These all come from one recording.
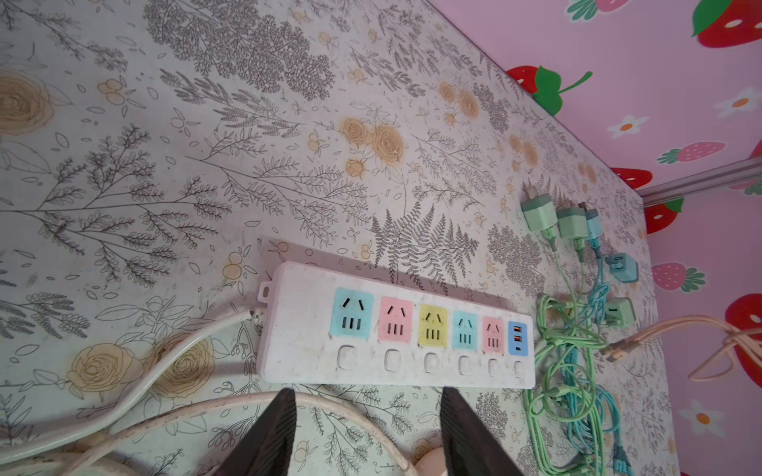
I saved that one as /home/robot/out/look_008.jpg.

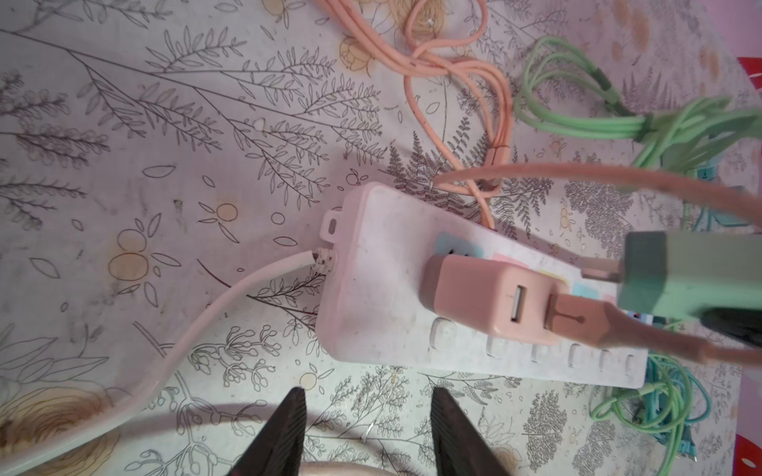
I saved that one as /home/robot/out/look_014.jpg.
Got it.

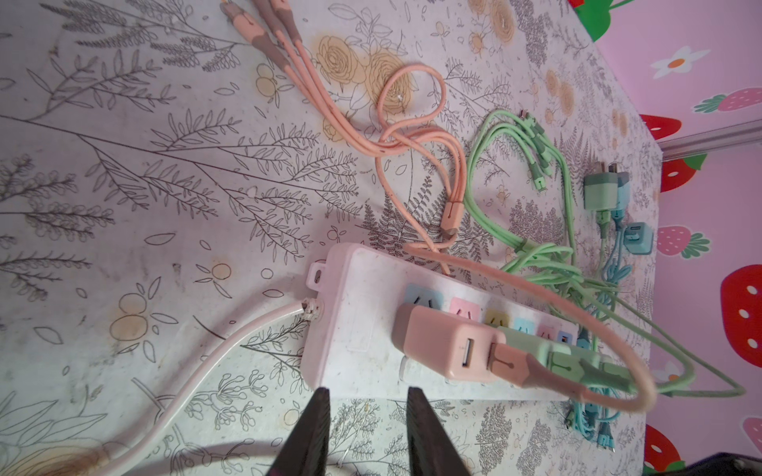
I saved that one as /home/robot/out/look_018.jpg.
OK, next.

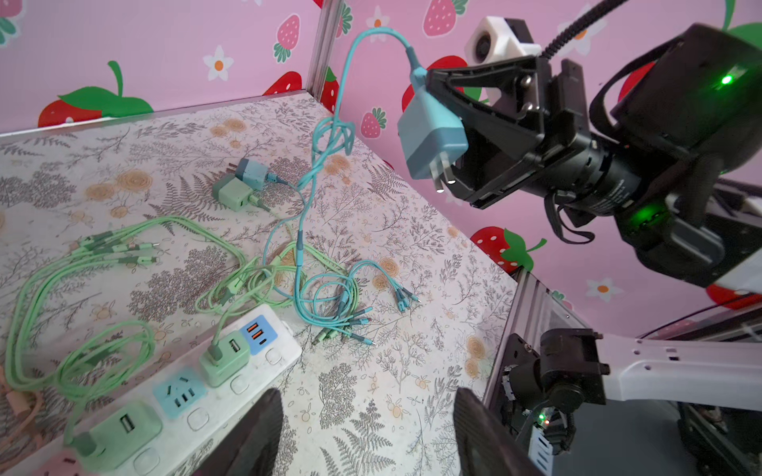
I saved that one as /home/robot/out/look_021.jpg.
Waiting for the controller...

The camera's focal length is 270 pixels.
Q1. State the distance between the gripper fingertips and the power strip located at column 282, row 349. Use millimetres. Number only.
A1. 252

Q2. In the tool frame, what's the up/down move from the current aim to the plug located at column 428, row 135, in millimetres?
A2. up 72

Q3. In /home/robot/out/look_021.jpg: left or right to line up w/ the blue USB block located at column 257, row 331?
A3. left

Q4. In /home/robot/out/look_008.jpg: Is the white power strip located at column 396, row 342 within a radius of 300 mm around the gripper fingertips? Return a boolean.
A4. True

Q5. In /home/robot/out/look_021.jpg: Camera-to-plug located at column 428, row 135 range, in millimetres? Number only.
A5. 174

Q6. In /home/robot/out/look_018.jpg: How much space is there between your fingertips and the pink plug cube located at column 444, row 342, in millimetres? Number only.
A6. 48

